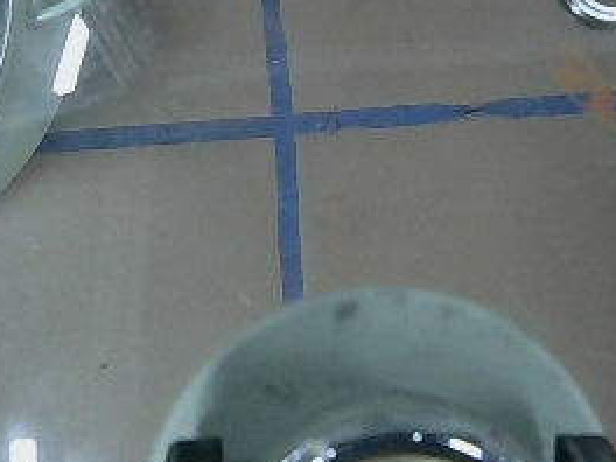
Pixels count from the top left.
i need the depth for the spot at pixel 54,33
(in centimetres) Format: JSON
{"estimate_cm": 45}
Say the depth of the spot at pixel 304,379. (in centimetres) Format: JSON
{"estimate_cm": 15}
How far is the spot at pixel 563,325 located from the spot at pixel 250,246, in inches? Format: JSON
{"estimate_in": 6}
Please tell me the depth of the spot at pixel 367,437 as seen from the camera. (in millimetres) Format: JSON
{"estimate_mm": 138}
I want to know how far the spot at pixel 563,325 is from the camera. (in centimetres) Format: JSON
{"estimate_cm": 53}
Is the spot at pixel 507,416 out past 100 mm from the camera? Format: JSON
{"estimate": true}
